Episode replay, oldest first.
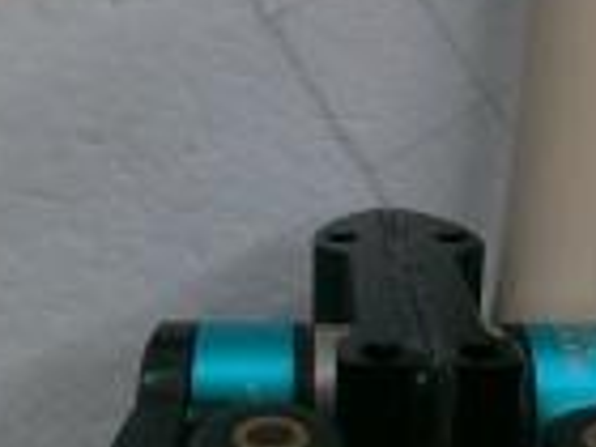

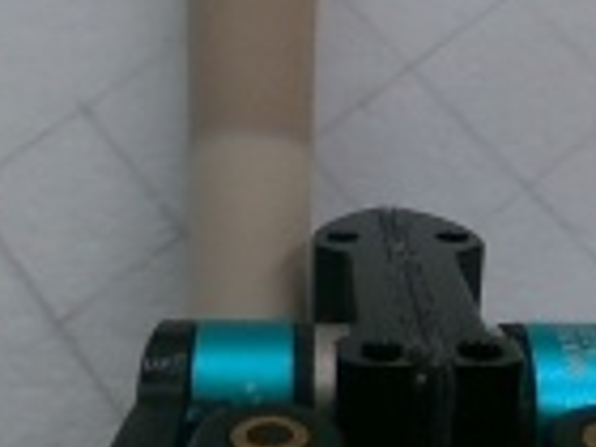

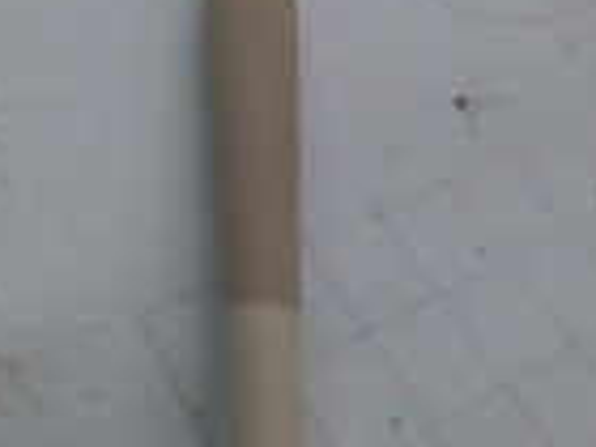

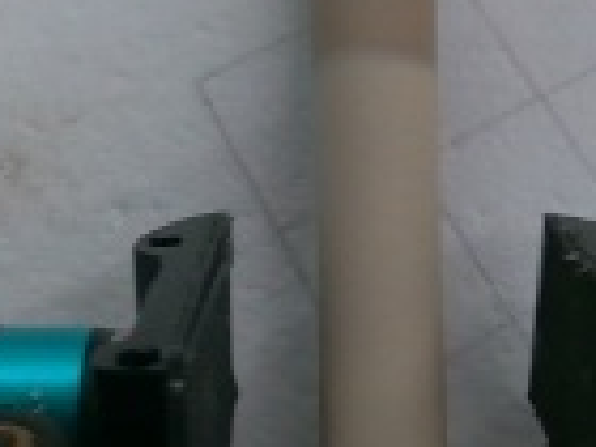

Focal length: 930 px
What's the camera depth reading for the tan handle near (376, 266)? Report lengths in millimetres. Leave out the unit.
94
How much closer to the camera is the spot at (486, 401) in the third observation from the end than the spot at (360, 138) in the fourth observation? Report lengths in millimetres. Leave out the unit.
30
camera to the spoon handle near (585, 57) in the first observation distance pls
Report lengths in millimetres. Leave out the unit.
107
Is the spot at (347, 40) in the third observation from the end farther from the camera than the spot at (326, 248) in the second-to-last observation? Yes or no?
no
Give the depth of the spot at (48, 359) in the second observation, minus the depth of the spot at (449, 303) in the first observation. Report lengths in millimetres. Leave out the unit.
32
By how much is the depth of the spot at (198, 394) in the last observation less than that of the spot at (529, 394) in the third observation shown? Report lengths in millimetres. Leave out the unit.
116
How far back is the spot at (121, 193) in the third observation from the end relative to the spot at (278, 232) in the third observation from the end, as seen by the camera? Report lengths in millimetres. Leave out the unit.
20
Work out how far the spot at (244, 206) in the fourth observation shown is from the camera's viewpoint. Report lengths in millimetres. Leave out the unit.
118
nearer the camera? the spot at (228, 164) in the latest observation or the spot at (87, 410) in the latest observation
spot at (87, 410) in the latest observation
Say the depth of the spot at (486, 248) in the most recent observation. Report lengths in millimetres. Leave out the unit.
116
